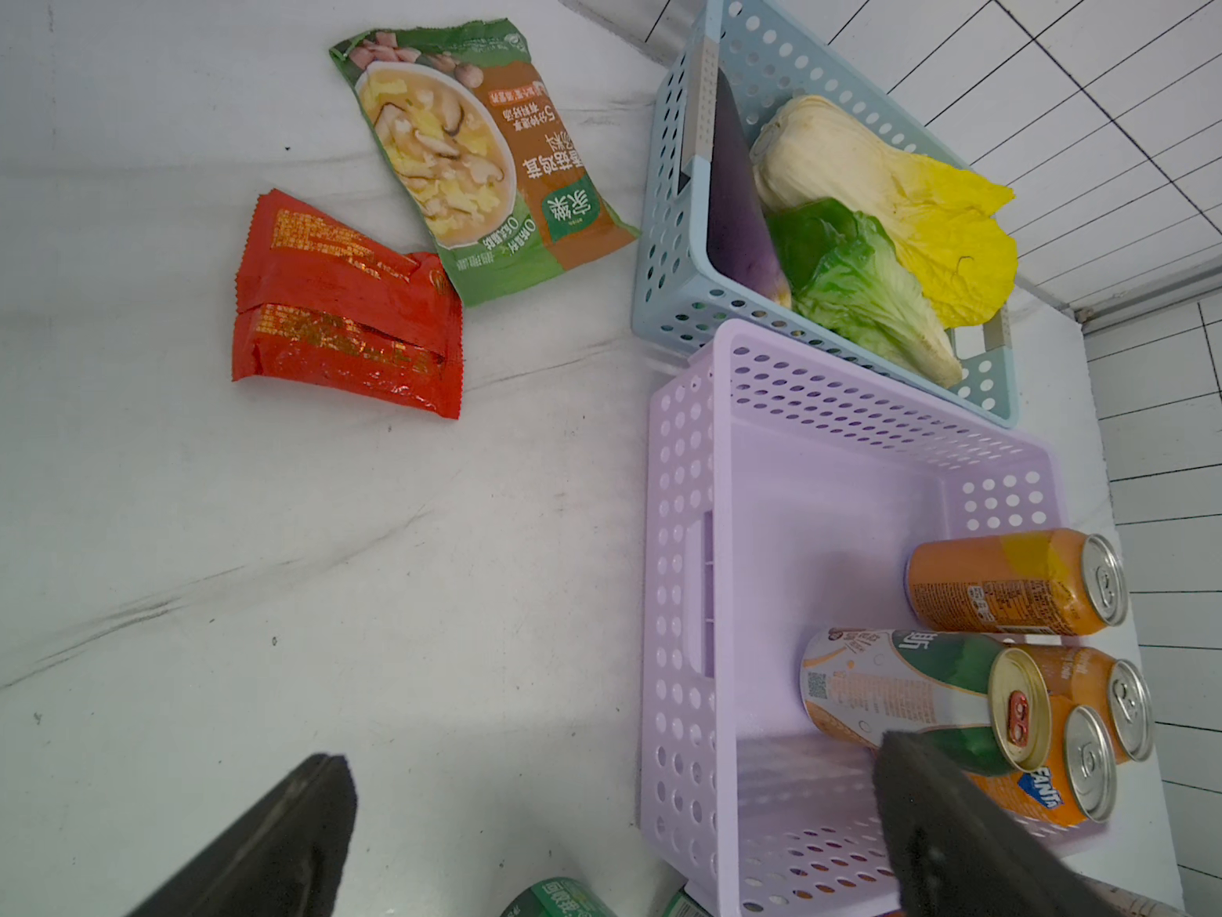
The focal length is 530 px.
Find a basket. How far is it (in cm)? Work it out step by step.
Pixel: (681, 570)
Edges: (687, 884), (889, 381)
Size in the image = √((889 − 687)² + (884 − 381)²) = 542 px
Actual size ≈ 27.4 cm
Distance = focal length × actual size / size in the image = 530 × 27.4 / 542 = 26.8 cm
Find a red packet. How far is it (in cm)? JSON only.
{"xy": [348, 314], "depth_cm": 23.5}
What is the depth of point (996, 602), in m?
0.35
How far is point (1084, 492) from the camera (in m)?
0.62
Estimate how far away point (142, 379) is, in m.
0.21
